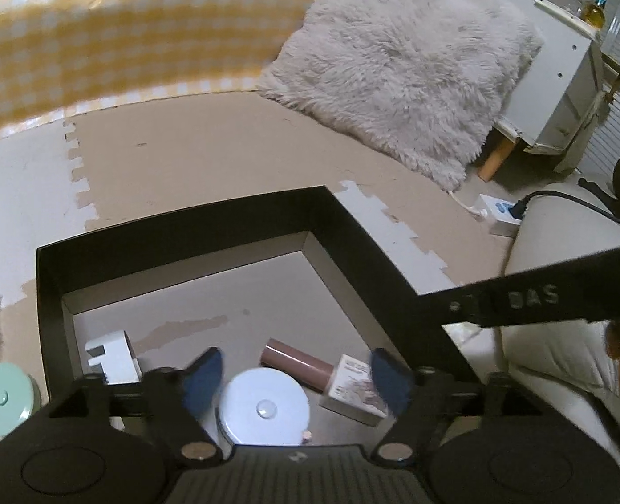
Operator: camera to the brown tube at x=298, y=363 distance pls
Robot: Roughly 19.0 centimetres.
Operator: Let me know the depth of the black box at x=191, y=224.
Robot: Roughly 19.4 centimetres.
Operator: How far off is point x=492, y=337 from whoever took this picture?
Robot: Roughly 27.8 centimetres.
